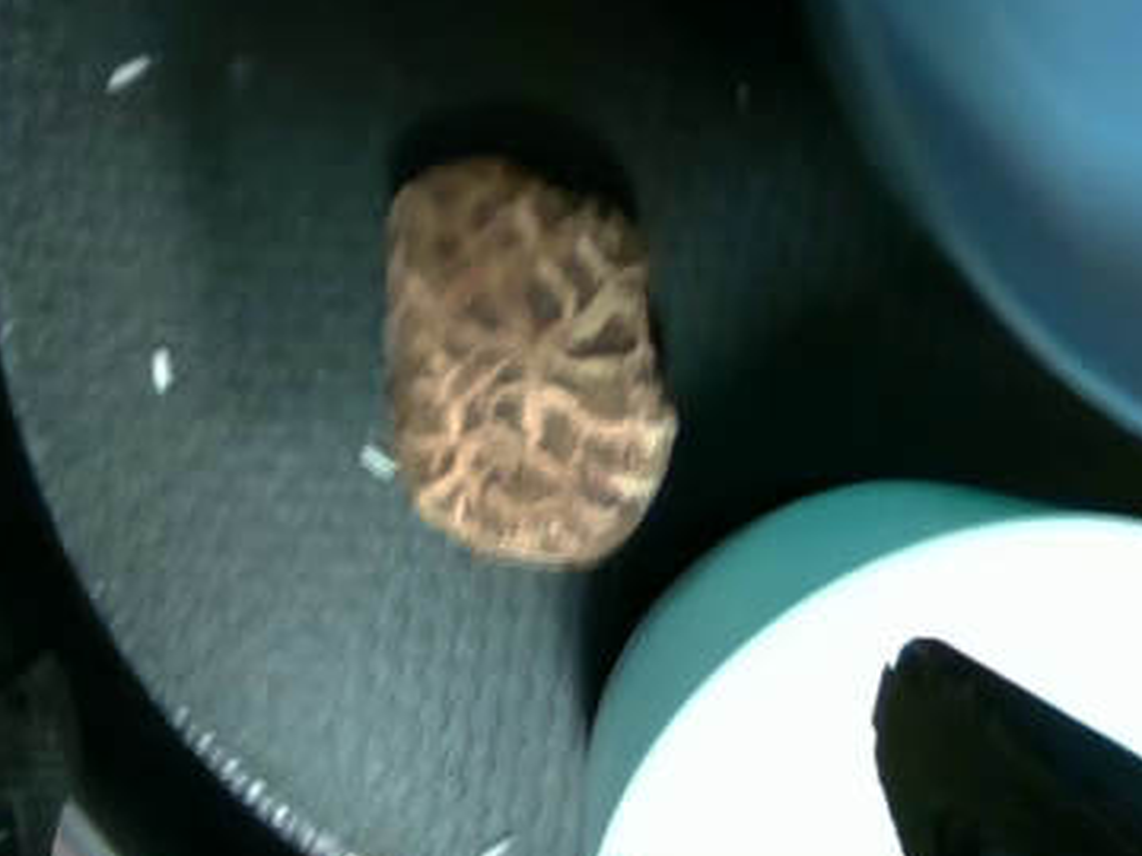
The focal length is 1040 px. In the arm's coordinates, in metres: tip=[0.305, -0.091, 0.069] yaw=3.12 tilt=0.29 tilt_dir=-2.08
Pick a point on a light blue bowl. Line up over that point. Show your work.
Light blue bowl: at (806, 746)
Where the gripper would land: (416, 487)
Offset right in the image ≈ 0.071 m
Offset up in the image ≈ -0.057 m
Image right, in the arm's axes = (cos(yaw), sin(yaw)) = (cos(3.12), sin(3.12)) = (-1.000, 0.022)
Image up, in the arm's axes = (-sin(yaw), cos(yaw)) = (-0.022, -1.000)
Move = offset right * image right + offset up * image up = 0.071 * (-1.000, 0.022) + (-0.057) * (-0.022, -1.000) = (-0.070, 0.059) m
New position = tip + move = (0.305, -0.091) + (-0.070, 0.059) = (0.235, -0.032) m
Distance to move = sqrt((-0.070)^2 + 0.059^2) = 0.092 m
Lined up before the move (within 0.02 m)? 0.092 >= 0.02, so no
